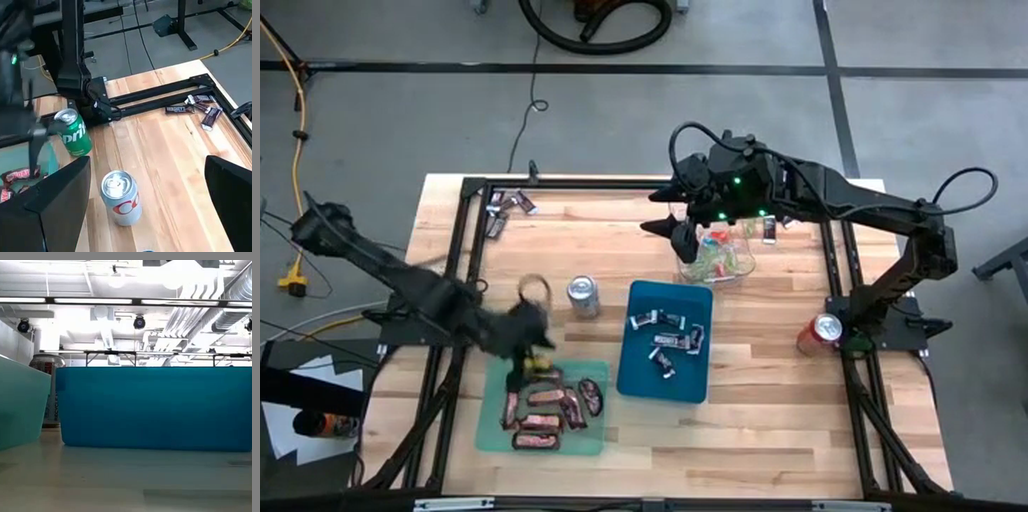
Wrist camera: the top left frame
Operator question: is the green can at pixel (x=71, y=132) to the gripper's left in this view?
yep
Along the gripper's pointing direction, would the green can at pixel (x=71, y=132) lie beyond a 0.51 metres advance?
nope
